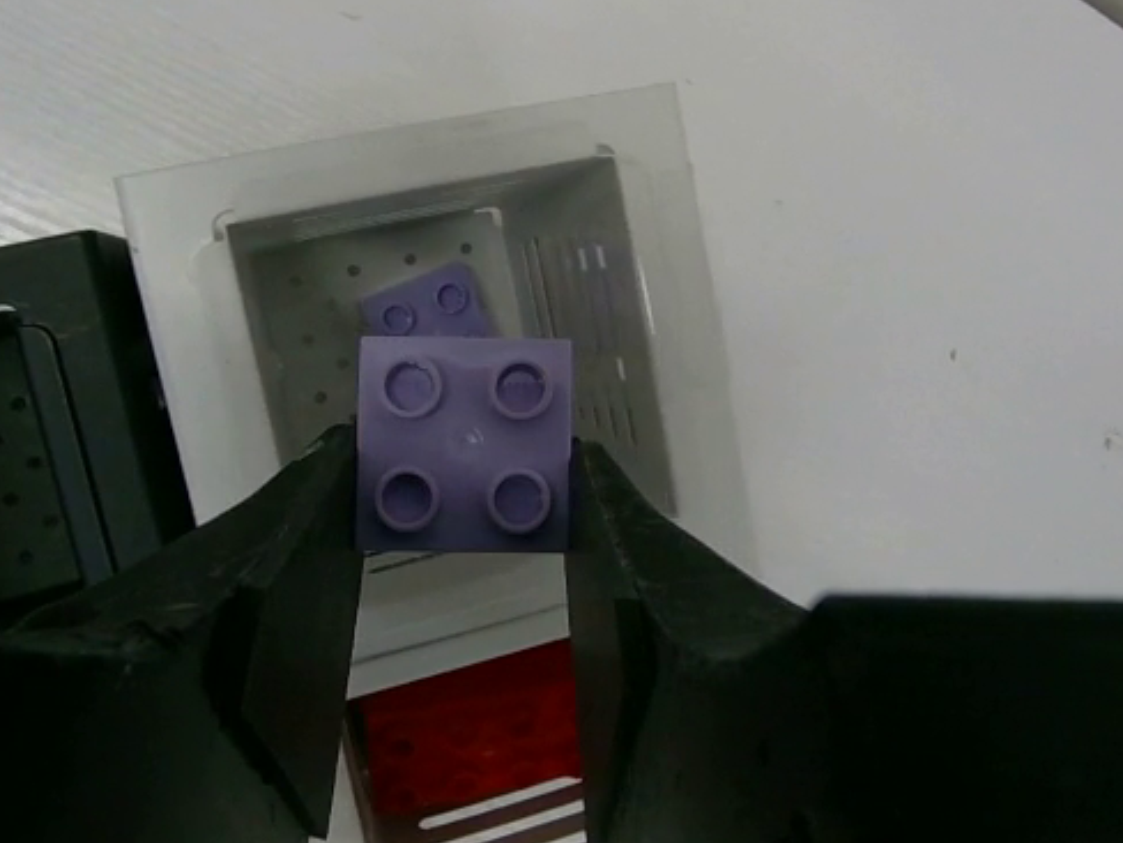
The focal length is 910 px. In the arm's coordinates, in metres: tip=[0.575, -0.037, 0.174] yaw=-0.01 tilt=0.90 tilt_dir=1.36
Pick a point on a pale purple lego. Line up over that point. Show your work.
Pale purple lego: pixel (463, 415)
Where the gripper would land: (464, 454)
Error right in the picture ~ -0.003 m
Error up in the picture ~ 0.007 m
Picture right, in the arm's axes = (cos(yaw), sin(yaw)) = (cos(-0.01), sin(-0.01)) = (1.000, -0.010)
Picture up, in the arm's axes = (-sin(yaw), cos(yaw)) = (0.010, 1.000)
Move = error right * picture right + error up * picture up = -0.003 * (1.000, -0.010) + 0.007 * (0.010, 1.000) = (-0.003, 0.007) m
Target = tip + move = (0.575, -0.037) + (-0.003, 0.007) = (0.572, -0.030) m
Distance to move = sqrt((-0.003)**2 + 0.007**2) = 0.008 m
Lined up before the move (within 0.02 m)? 0.008 < 0.02, so yes
